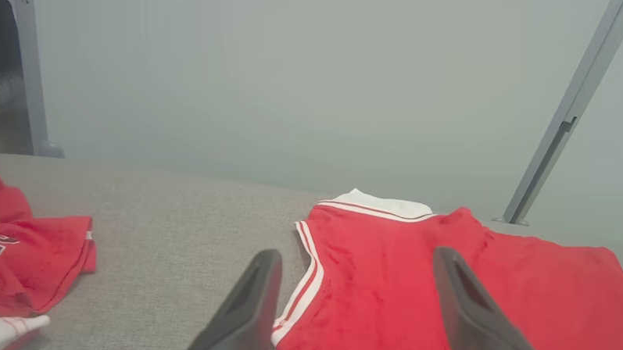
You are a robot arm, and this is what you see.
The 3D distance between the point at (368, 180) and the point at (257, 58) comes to 31 cm.
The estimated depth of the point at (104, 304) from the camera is 26 cm.
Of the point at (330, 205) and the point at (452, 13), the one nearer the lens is the point at (330, 205).
